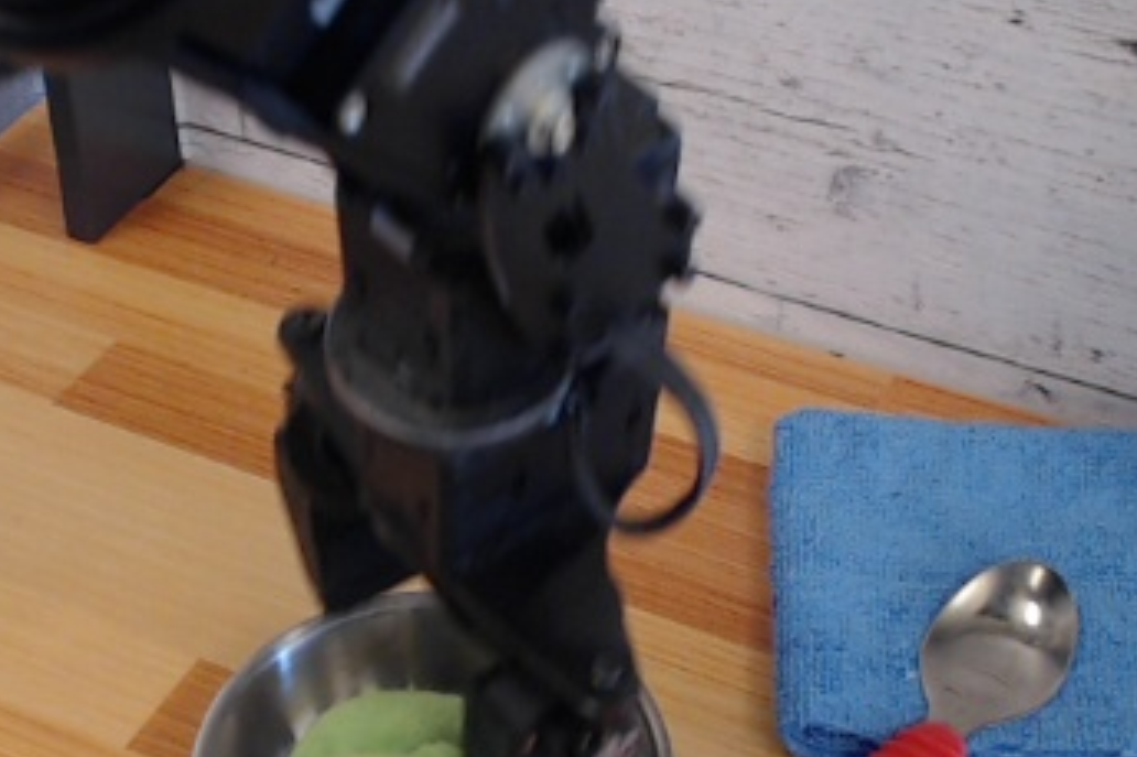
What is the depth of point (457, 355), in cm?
29.6
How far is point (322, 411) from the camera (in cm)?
38.0
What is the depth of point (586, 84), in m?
0.26
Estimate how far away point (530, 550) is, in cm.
35.1
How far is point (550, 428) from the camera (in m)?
0.33
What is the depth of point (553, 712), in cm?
35.2
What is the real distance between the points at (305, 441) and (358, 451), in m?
0.03
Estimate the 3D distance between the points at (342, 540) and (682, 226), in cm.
12.9
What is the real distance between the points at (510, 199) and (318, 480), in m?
0.13
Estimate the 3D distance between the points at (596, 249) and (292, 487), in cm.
12.3
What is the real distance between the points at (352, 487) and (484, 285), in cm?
11.2
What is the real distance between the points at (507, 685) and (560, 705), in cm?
1.0
